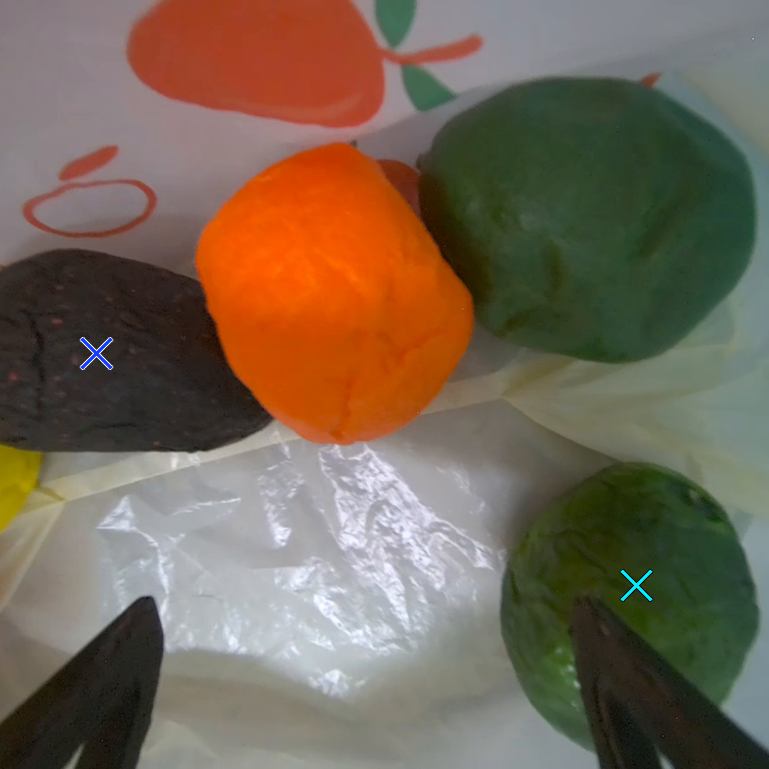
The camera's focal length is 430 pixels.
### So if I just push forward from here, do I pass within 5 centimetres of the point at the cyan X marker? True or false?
False

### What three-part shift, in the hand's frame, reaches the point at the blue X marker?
7.0 centimetres to the left, 4.1 centimetres up and 4.2 centimetres forward

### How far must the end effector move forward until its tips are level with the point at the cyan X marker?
1.6 centimetres

